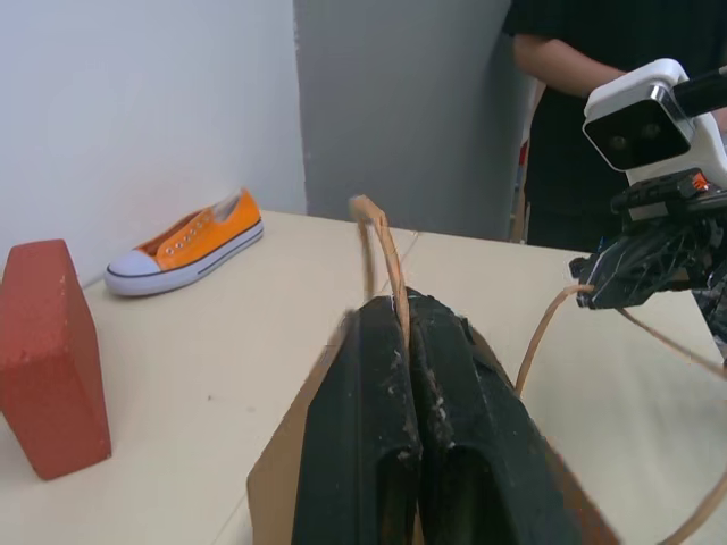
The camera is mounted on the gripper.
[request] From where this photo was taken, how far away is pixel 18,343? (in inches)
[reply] 12.8 inches
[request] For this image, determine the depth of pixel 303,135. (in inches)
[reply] 41.7 inches
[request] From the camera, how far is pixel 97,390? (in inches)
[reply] 15.7 inches
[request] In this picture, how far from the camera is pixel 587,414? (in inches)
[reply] 15.9 inches
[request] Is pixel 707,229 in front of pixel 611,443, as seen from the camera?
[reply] Yes
